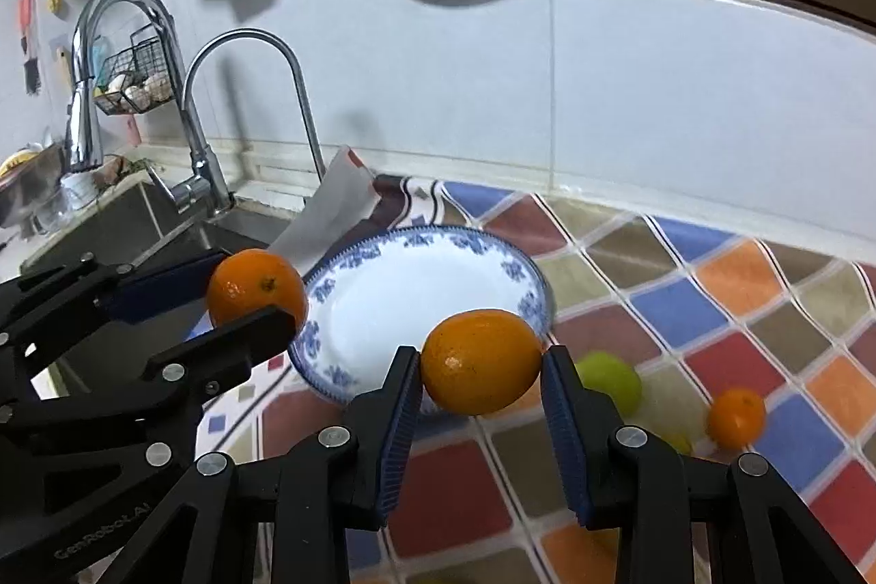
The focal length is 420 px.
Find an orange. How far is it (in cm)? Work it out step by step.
Location: (481, 358)
Endpoints: (481, 309), (481, 414)
Size in pixels = 414 - 309 = 105 px
Actual size: about 3.1 cm
Depth = focal length * actual size / size in pixels = 420 * 3.1 / 105 = 12.4 cm
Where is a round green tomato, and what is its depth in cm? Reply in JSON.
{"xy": [605, 373], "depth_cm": 23.6}
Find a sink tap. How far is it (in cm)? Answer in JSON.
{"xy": [207, 173], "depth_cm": 52.9}
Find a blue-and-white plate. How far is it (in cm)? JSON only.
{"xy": [386, 290], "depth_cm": 37.0}
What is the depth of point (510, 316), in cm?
12.3
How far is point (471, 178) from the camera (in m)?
0.448
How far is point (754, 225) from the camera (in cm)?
33.9
